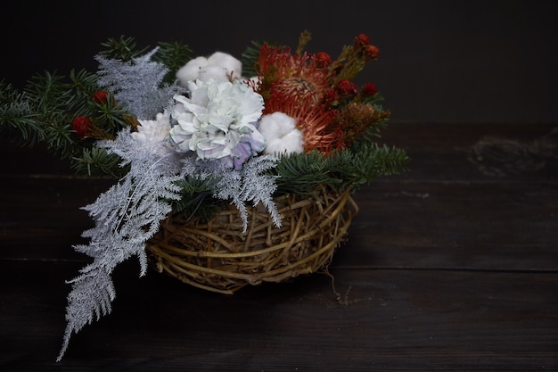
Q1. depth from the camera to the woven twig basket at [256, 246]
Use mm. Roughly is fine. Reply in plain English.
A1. The distance from the camera to the woven twig basket at [256, 246] is 966 millimeters.

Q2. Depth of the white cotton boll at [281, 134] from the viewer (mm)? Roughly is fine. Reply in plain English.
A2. The range from the camera to the white cotton boll at [281, 134] is 954 millimeters.

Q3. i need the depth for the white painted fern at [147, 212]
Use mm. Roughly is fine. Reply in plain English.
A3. The distance between the lens and the white painted fern at [147, 212] is 900 millimeters.

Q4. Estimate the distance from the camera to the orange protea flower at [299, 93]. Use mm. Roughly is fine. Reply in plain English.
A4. Looking through the camera, the orange protea flower at [299, 93] is about 991 millimeters away.

